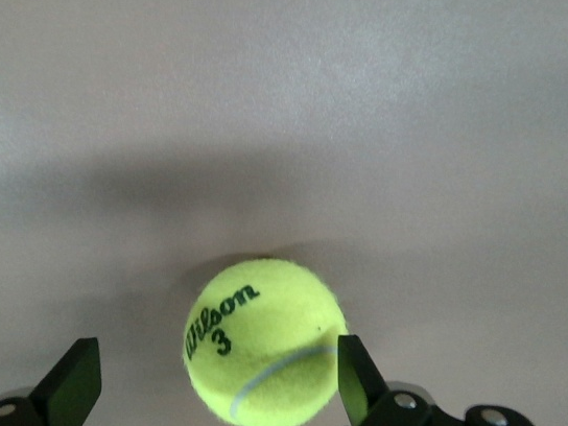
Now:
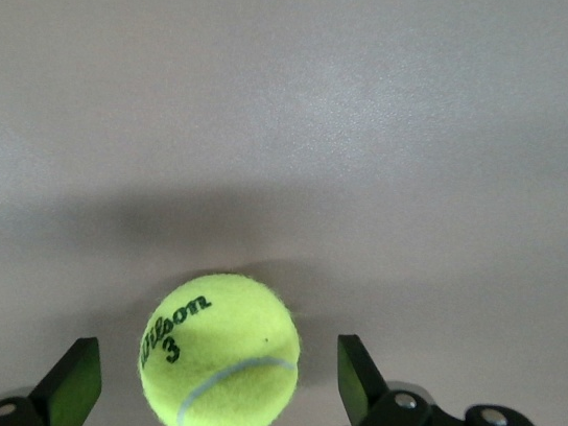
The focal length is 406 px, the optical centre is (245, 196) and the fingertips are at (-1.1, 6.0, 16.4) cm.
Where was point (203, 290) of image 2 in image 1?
[248, 279]
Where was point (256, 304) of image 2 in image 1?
[305, 291]
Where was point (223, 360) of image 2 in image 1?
[278, 351]
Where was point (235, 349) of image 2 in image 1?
[289, 339]
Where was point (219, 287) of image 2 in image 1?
[265, 275]
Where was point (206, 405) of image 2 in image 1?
[261, 397]
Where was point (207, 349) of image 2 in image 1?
[260, 340]
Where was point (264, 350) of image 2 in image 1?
[317, 338]
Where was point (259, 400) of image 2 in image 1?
[314, 388]
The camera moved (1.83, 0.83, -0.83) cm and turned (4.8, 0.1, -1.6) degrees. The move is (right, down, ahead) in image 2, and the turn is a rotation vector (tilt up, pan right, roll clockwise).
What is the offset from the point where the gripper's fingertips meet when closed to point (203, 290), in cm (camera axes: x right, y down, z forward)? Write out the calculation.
In image 1: (248, 279)
Lens distortion: small
With the camera's turn undone = (248, 279) rotated by (-4.8, -0.1, 1.6) degrees = (244, 315)
Parallax in x = 244 - 203 = 41 px
Pixels from centre = 244 - 245 = -1 px
Depth = (focal length × move right - pixels from centre × move ahead) / parallax = (406 × 1.83 - (-1) × (-0.83)) / 41 = (742.98 - 0.83) / 41 = 742.15 / 41 = 18.1 cm
Right of the camera = (x - centre x) × depth / focal length = (203 - 245) × 18.1 / 406 = -1.9 cm
Down from the camera = (y - centre y) × depth / focal length = (290 - 196) × 18.1 / 406 = 4.2 cm
From the fingertips = (right, down, depth) - fingertips = (-1.9, 4.2, 18.1) - (-1.1, 6.0, 16.4) = (-0.8, -1.8, 1.7) cm
If I closed now, would that point be between the fingertips? no
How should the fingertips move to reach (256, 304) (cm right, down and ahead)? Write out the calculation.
In image 1: (305, 291)
Lens distortion: small
With the camera's turn undone = (305, 291) rotated by (-4.8, -0.1, 1.6) degrees = (302, 329)
Parallax in x = 302 - 256 = 46 px
Pixels from centre = 302 - 245 = 57 px
Depth = (focal length × move right - pixels from centre × move ahead) / parallax = (406 × 1.83 - 57 × (-0.83)) / 46 = (742.98 - (-47.31)) / 46 = 790.29 / 46 = 17.2 cm
Right of the camera = (x - centre x) × depth / focal length = (256 - 245) × 17.2 / 406 = 0.5 cm
Down from the camera = (y - centre y) × depth / focal length = (304 - 196) × 17.2 / 406 = 4.6 cm
From the fingertips = (right, down, depth) - fingertips = (0.5, 4.6, 17.2) - (-1.1, 6.0, 16.4) = (1.6, -1.4, 0.8) cm
If I closed now, would that point be between the fingertips? maybe
